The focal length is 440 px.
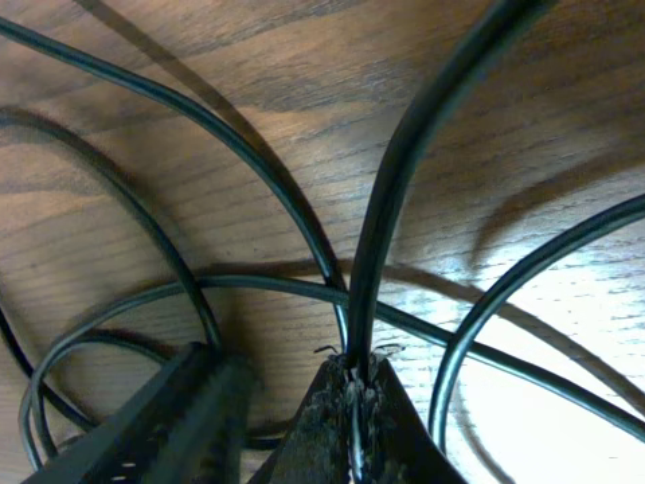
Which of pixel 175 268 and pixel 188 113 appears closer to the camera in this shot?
pixel 188 113

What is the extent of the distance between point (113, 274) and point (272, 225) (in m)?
0.078

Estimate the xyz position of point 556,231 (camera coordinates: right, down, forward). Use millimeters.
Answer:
(55, -2, 98)

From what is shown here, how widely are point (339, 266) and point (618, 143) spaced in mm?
75

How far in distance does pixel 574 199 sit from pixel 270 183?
0.250 feet

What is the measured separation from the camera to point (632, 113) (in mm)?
84

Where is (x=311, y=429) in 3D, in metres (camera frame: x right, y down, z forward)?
(-0.002, 0.030, 0.069)

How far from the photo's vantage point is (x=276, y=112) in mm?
116

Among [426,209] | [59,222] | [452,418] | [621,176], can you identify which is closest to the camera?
[621,176]

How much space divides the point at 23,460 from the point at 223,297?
0.742ft

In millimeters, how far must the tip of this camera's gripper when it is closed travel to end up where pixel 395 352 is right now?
39

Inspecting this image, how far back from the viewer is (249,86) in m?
0.117

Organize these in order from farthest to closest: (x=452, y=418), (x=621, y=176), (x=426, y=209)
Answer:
(x=452, y=418) > (x=426, y=209) > (x=621, y=176)

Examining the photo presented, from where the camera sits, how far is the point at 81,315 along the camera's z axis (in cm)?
19.0

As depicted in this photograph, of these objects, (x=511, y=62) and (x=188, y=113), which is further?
(x=188, y=113)

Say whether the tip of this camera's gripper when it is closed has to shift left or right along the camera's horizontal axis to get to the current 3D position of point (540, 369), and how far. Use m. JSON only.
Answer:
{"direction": "right", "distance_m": 0.053}

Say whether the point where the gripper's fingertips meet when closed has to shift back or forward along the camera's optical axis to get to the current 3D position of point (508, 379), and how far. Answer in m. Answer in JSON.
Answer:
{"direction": "forward", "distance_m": 0.023}

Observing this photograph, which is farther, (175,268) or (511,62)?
(175,268)

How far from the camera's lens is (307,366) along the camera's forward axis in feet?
0.482

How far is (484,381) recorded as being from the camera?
0.397 feet

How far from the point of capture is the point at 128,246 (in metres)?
0.161

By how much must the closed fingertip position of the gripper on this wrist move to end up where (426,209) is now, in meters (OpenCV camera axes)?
(0.021, -0.043, 0.014)

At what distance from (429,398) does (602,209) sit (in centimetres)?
7.3

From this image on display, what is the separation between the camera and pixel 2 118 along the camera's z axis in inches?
6.40

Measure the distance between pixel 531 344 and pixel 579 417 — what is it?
0.025 metres

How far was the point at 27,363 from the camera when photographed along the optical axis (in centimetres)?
22.3

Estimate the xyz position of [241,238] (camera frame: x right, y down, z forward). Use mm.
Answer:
(-25, -1, 138)
